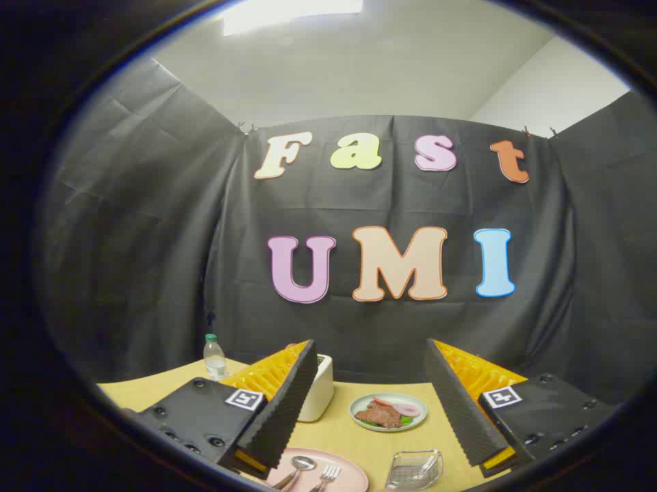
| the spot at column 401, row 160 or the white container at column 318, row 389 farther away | The spot at column 401, row 160 |
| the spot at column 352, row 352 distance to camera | 29.1 inches |
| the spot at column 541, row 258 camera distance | 21.4 inches |
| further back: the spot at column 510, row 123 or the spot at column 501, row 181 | The spot at column 510, row 123 |
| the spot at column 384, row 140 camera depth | 34.5 inches |
